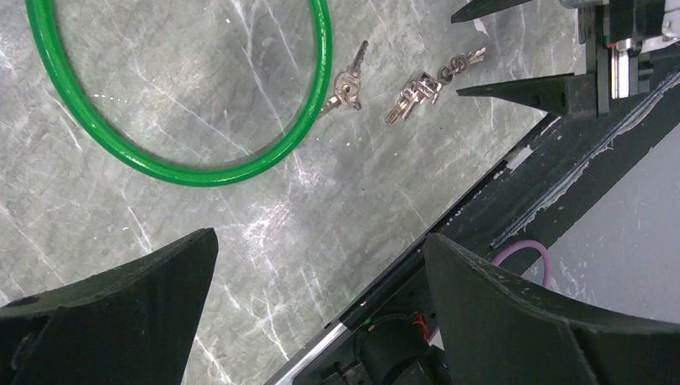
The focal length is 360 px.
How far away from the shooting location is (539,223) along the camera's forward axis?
38.2 centimetres

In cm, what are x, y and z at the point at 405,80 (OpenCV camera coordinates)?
(5.3, -9.2, 29.9)

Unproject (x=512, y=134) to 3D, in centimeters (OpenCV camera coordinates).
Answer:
(16.3, -5.5, 34.6)

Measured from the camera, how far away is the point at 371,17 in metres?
0.277

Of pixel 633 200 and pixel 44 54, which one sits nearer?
pixel 44 54

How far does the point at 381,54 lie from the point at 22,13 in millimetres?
237

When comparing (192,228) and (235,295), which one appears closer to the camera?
(192,228)

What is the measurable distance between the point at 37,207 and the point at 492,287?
0.975 feet

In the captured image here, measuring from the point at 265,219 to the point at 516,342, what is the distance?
0.245 meters

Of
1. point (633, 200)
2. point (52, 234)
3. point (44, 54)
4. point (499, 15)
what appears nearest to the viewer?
point (44, 54)

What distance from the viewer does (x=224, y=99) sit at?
0.264 meters

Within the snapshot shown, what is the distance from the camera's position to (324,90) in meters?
0.274

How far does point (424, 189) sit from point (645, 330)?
0.294 metres

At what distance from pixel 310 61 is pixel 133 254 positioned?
202mm

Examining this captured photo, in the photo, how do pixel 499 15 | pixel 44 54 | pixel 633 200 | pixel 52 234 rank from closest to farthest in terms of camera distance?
pixel 44 54 < pixel 52 234 < pixel 499 15 < pixel 633 200

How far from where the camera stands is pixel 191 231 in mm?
285

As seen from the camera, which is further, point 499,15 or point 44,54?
point 499,15

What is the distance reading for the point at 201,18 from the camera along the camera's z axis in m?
0.245

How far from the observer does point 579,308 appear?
76mm

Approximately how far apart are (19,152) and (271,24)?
191 millimetres

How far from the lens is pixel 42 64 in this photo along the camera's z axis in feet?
0.745

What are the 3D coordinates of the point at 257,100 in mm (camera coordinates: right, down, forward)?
(-61, -69, 271)

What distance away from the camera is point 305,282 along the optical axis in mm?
329
